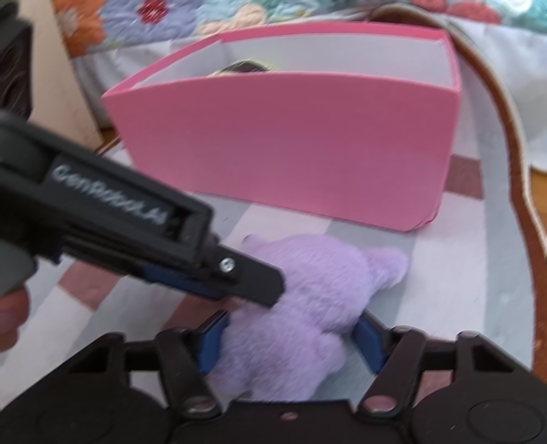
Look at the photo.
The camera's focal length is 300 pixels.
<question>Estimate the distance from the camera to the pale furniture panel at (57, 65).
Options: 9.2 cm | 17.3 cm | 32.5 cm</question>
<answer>32.5 cm</answer>
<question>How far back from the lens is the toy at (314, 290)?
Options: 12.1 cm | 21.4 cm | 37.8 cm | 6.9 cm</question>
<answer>12.1 cm</answer>
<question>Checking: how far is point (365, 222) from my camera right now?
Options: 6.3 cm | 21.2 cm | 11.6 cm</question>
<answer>21.2 cm</answer>
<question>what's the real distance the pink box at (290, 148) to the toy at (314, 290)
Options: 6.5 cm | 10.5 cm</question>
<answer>10.5 cm</answer>
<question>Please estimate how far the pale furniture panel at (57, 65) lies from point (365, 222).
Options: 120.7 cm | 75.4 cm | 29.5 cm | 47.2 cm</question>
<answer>47.2 cm</answer>
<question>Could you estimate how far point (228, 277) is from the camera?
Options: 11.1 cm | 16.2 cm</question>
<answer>11.1 cm</answer>
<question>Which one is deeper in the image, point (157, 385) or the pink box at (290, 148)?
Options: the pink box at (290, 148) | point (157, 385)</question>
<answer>the pink box at (290, 148)</answer>
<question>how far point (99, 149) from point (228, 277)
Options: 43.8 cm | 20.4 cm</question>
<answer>43.8 cm</answer>
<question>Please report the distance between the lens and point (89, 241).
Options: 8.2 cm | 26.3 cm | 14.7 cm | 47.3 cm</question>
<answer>8.2 cm</answer>
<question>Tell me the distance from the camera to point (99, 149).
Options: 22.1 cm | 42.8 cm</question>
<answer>42.8 cm</answer>
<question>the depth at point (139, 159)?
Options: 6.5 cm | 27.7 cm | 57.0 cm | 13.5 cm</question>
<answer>27.7 cm</answer>
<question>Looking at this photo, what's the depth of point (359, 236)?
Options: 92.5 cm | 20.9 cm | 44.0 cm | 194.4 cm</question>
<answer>20.9 cm</answer>
